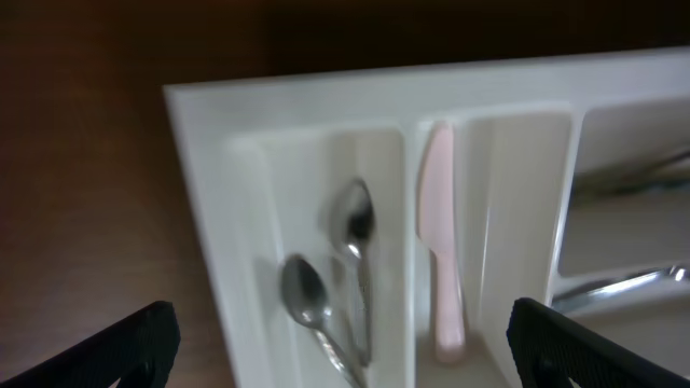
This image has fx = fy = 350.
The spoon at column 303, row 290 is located 12.4 cm from the end effector's fingertips.
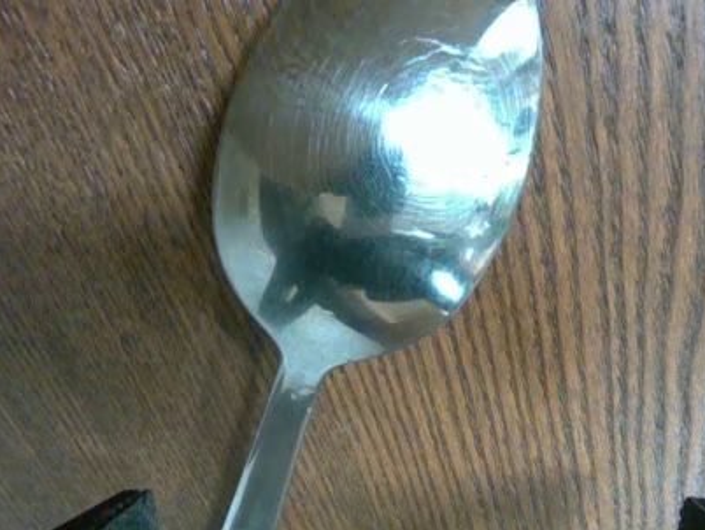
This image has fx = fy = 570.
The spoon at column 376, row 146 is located 6.1 cm from the end effector's fingertips.
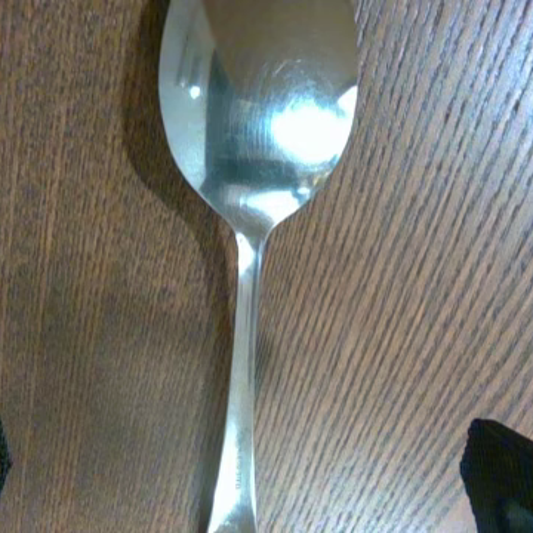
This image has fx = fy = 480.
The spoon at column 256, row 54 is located 8.0 cm from the end effector's fingertips.
